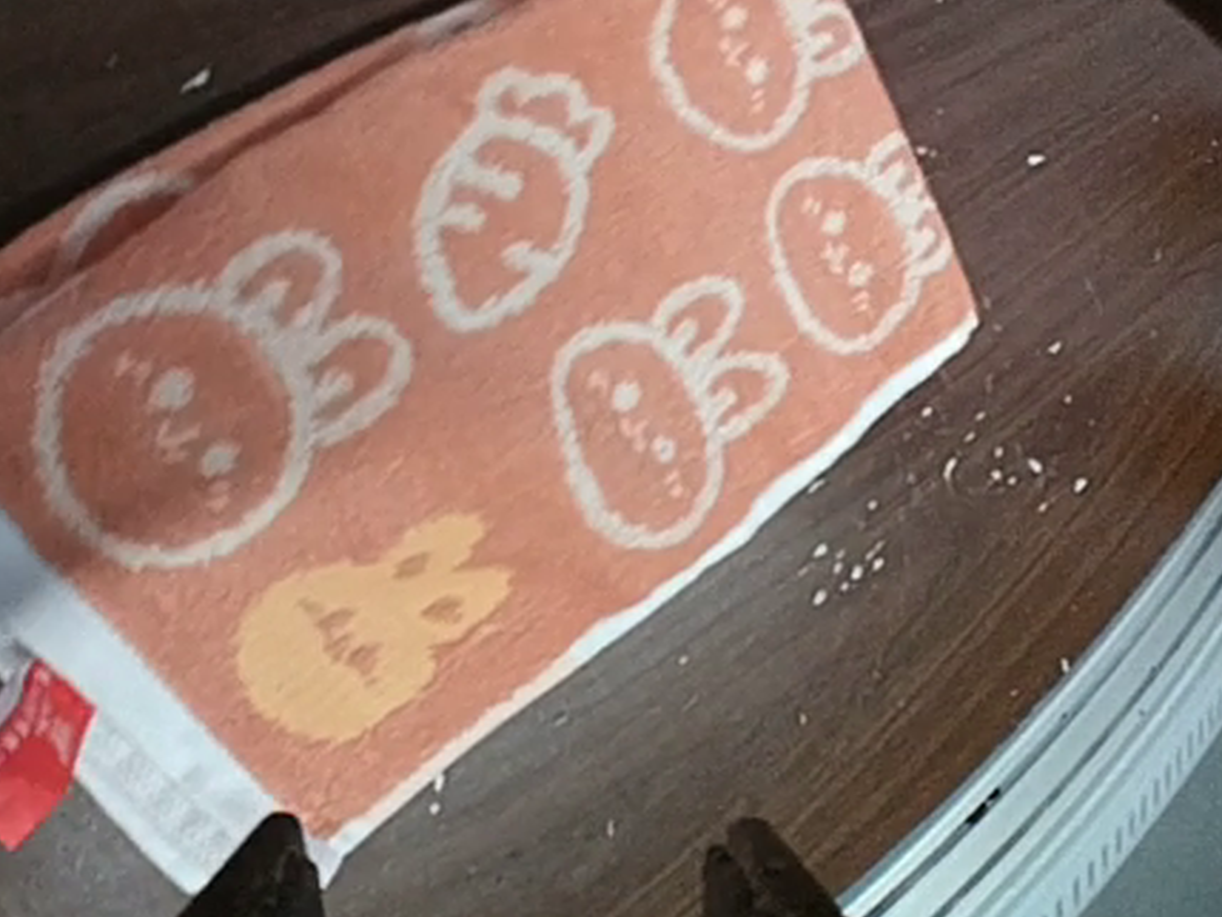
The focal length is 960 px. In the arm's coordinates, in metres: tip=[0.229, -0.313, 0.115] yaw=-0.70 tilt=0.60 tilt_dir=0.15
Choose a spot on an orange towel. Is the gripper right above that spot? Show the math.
Orange towel: at (348, 417)
Spot straight below the gripper: (308, 639)
Error right in the image ~ 0.009 m
Error up in the image ~ 0.044 m
Image right, in the arm's axes = (cos(yaw), sin(yaw)) = (cos(-0.70), sin(-0.70)) = (0.765, -0.644)
Image up, in the arm's axes = (-sin(yaw), cos(yaw)) = (0.644, 0.765)
Move = error right * image right + error up * image up = 0.009 * (0.765, -0.644) + 0.044 * (0.644, 0.765) = (0.035, 0.028) m
New position = tip + move = (0.229, -0.313) + (0.035, 0.028) = (0.264, -0.285) m
Distance to move = sqrt(0.035**2 + 0.028**2) = 0.045 m
Lined up (within 0.02 m)? 0.045 >= 0.02, so no
